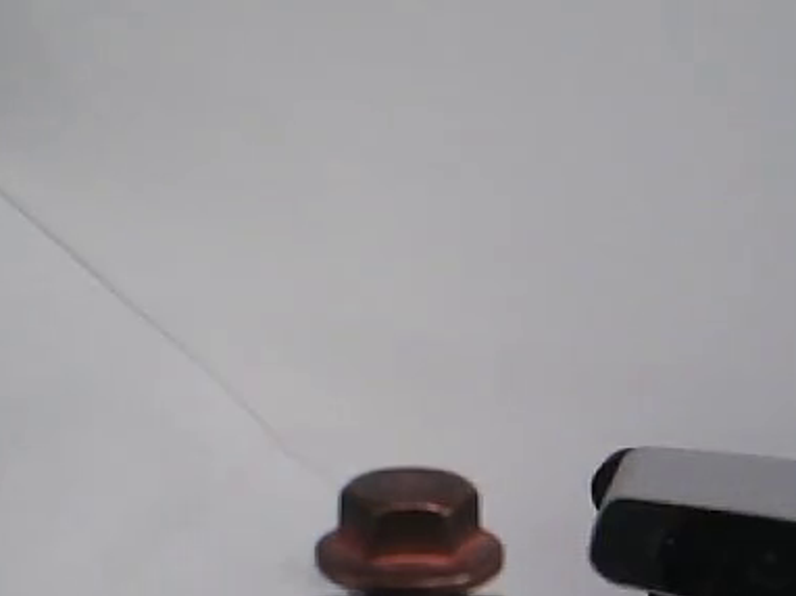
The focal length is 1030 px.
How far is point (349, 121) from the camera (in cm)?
60.7
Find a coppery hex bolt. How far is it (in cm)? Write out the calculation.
Pixel: (409, 532)
Opposite edges: (336, 530), (484, 530)
Size in the image = 484 - 336 = 148 px
Real size ≈ 1.5 cm
Depth = focal length × real size / size in the image = 1030 × 1.5 / 148 = 10.4 cm
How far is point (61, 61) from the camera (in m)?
0.640
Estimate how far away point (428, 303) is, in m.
0.632
